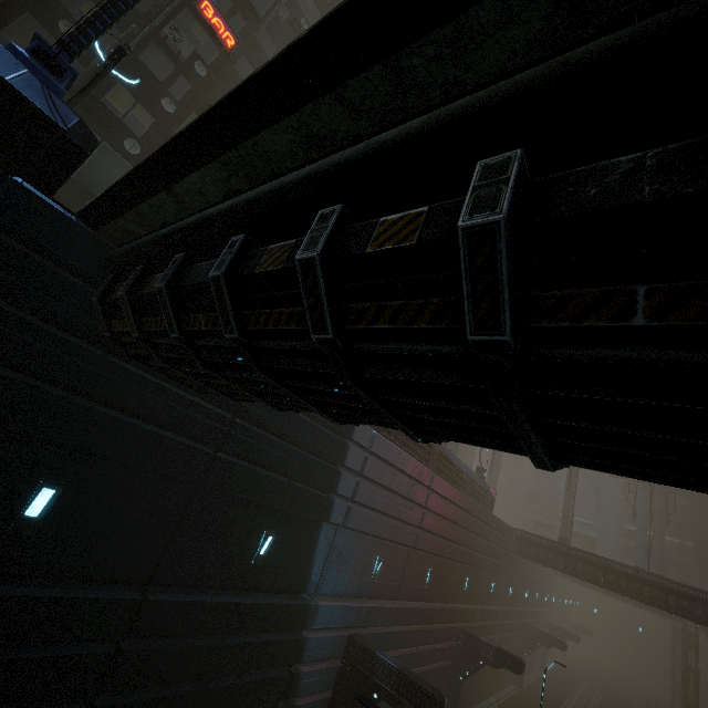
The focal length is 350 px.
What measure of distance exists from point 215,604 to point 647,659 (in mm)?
88470

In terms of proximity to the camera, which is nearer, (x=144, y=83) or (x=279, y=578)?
(x=279, y=578)

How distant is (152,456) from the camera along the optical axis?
7.58 meters

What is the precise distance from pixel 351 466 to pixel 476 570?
57.0ft

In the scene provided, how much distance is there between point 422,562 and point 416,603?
1939mm

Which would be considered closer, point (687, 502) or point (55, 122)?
point (55, 122)

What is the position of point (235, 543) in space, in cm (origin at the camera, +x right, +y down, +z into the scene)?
(-318, 507, 947)

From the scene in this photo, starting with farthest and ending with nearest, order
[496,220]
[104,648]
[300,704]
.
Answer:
[300,704] → [104,648] → [496,220]

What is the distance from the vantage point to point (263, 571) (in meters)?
10.2

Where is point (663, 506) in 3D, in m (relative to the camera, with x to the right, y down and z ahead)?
(30.05, 14.78, 34.41)

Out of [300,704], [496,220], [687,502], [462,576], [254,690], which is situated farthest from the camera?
[687,502]

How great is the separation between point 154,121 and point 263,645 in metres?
21.2

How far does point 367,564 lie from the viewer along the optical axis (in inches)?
559

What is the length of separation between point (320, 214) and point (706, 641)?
9460 cm

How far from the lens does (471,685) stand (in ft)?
78.9

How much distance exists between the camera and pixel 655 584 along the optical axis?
81.3ft

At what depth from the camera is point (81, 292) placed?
21.4 ft

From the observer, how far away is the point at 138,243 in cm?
573

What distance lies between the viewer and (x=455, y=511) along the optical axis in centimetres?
2020

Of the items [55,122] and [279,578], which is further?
[279,578]

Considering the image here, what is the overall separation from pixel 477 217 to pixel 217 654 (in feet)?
38.3

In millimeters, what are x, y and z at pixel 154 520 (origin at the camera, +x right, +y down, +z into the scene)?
(-4438, 3700, 7867)

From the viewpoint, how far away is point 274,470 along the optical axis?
10.2m
